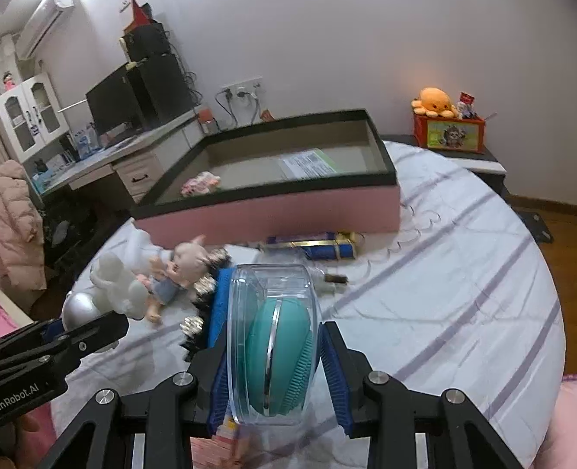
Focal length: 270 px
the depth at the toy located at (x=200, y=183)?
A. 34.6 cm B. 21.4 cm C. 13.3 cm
A. 34.6 cm
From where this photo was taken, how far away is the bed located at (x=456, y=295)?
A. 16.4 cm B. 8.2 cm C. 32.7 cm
A. 16.4 cm
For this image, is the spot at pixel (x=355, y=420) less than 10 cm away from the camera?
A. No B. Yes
B. Yes
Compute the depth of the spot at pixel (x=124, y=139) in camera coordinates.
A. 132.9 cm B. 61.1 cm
A. 132.9 cm
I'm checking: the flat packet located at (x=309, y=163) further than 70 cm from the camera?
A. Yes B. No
B. No
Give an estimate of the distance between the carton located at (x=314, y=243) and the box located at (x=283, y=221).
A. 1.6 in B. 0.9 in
A. 1.6 in
